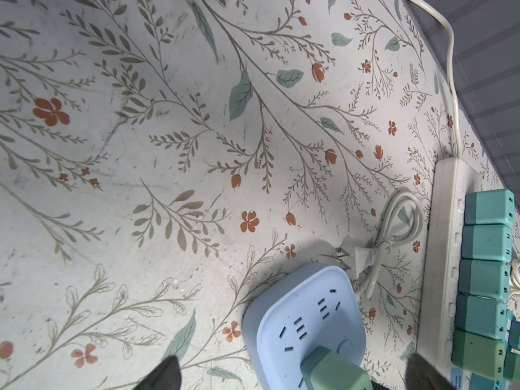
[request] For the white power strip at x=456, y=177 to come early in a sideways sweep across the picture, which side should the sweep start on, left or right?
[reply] right
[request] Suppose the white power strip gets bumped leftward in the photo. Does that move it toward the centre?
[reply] yes
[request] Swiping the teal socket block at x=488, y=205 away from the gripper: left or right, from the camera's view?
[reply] right
